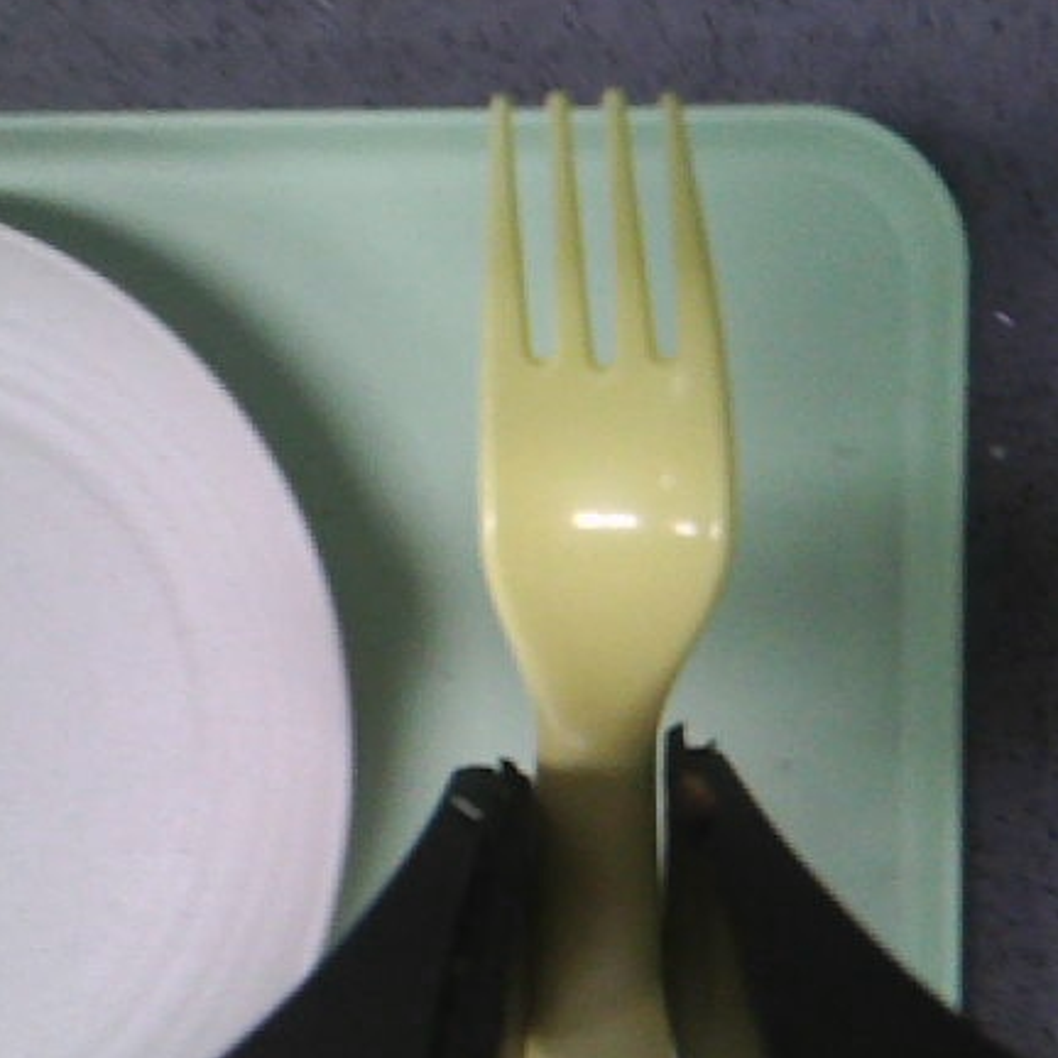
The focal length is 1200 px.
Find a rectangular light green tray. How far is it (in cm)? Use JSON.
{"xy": [302, 246], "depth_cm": 24.8}
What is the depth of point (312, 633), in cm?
21.8
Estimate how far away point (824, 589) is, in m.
0.24
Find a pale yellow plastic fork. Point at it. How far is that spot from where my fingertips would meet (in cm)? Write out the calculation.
Where the fingertips would meet: at (601, 855), depth ~ 11.7 cm
Pale yellow plastic fork: at (608, 493), depth ~ 11.3 cm
Ahead = object depth - fingertip depth = 11.3 - 11.7 = -0.4 cm
Right of the fingertips ~ 0.1 cm
Down from the fingertips ~ -3.5 cm
Total distance = sqrt(ahead**2 + right**2 + down**2) = sqrt((-0.4)**2 + 0.1**2 + (-3.5)**2) = 3.5 cm
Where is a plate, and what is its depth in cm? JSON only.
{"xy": [74, 694], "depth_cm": 24.7}
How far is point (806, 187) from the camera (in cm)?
24.3
